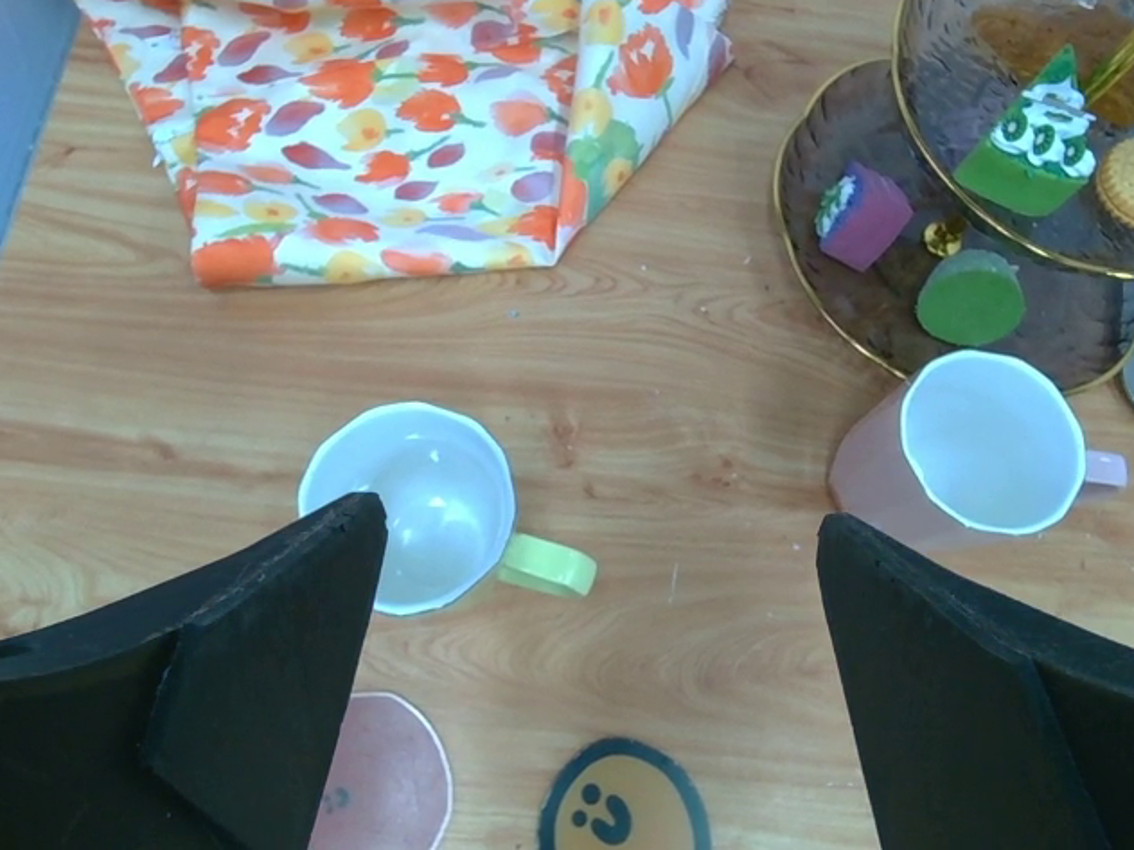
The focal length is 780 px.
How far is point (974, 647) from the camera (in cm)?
8.5
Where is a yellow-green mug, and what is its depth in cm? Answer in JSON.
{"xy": [412, 453], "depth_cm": 34.1}
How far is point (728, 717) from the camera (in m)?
0.39
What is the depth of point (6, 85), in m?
0.45
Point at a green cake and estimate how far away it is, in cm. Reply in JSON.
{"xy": [1030, 162], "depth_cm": 33.3}
